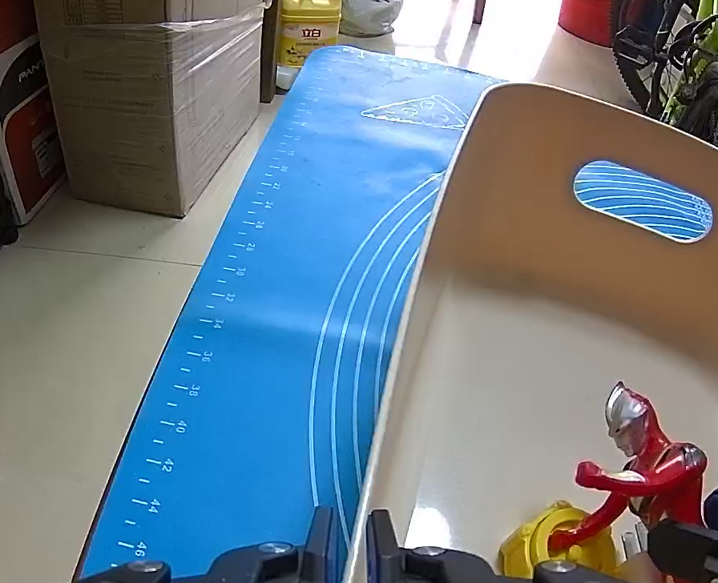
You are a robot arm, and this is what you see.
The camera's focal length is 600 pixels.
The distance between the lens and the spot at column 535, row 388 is 0.289m.
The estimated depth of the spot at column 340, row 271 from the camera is 0.334m.
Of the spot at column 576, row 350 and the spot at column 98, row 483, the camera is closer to the spot at column 576, row 350.
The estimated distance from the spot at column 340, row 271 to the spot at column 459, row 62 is 1.513m.
